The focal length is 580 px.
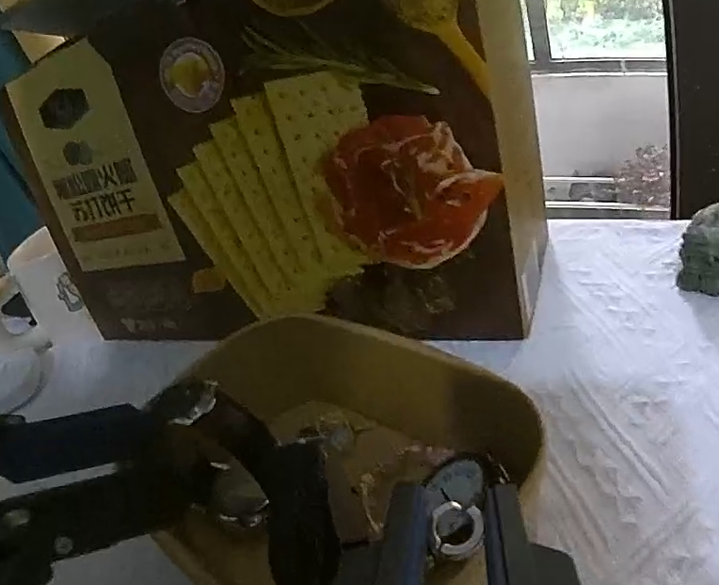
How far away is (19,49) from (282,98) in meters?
0.41

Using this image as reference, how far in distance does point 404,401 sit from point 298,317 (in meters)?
0.06

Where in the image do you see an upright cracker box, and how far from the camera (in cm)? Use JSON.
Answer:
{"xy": [292, 170], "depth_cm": 28.2}

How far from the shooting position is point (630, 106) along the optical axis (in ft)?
5.22

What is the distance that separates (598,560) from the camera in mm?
176

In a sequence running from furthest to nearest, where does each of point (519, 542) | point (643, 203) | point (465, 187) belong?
point (643, 203) → point (465, 187) → point (519, 542)

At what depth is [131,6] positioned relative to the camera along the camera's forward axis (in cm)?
25.2

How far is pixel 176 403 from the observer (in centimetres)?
21.4

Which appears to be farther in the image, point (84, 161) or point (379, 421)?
point (84, 161)

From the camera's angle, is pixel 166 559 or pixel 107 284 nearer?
pixel 166 559

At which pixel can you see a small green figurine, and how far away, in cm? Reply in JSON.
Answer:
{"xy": [711, 250], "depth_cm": 26.6}

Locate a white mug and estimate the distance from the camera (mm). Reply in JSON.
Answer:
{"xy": [38, 292], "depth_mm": 417}

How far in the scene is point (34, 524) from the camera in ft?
0.38

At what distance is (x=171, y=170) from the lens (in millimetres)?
306

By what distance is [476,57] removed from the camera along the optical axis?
0.731 feet

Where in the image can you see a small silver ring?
(454, 529)

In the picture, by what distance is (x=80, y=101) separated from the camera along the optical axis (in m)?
0.30

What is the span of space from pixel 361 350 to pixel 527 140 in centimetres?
14.8

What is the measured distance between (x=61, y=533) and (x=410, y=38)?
0.711 feet

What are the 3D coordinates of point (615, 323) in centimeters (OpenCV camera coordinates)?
(13.5, 1.5, 28.3)

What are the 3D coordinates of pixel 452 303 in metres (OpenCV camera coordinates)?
(0.048, 0.006, 0.296)
